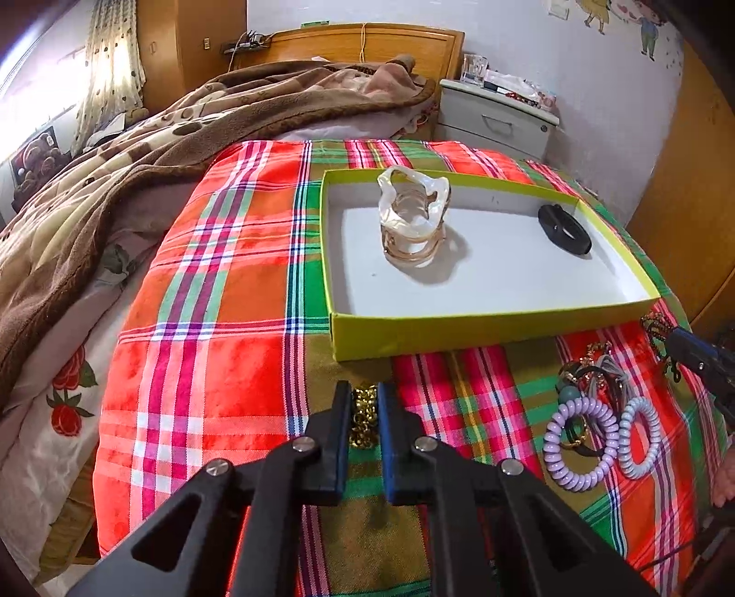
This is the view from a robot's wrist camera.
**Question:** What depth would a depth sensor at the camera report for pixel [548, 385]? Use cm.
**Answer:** 13.4 cm

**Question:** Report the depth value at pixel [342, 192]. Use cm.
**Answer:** 21.3 cm

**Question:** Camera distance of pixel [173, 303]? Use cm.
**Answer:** 15.0 cm

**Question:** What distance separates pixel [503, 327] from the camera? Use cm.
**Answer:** 12.8 cm

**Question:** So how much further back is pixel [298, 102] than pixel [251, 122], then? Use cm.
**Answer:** 6.0 cm

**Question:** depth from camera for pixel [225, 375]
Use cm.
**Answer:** 12.6 cm

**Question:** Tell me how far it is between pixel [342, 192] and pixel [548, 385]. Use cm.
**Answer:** 20.2 cm

